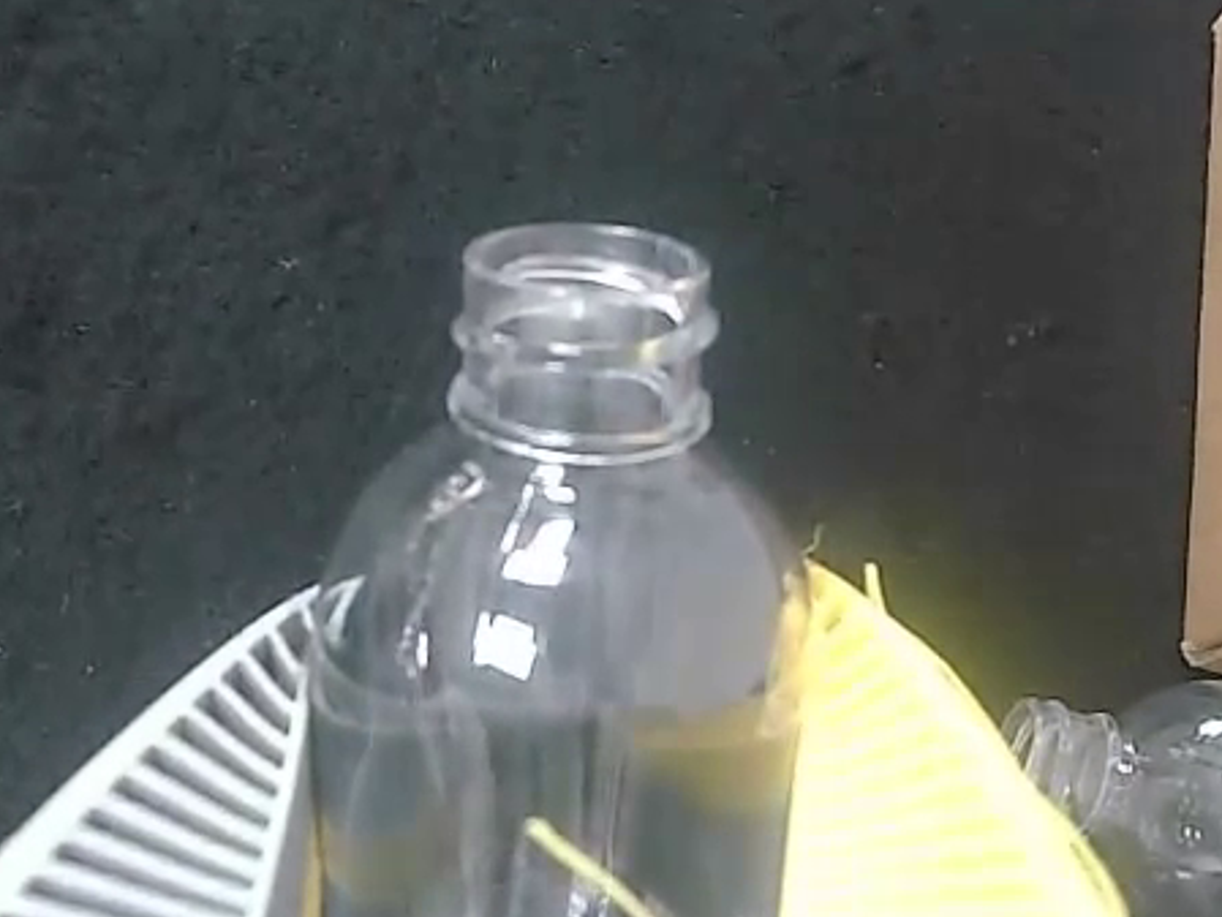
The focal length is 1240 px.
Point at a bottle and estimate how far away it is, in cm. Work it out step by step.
Position in the image: (564, 608)
Edges: (311, 661), (790, 661)
Size in the image = 790 - 311 = 479 px
True size ~ 4.0 cm
Distance = focal length * true size / size in the image = 1240 * 4.0 / 479 = 10.4 cm
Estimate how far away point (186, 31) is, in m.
0.243
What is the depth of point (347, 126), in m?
0.237
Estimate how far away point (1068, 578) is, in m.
0.214
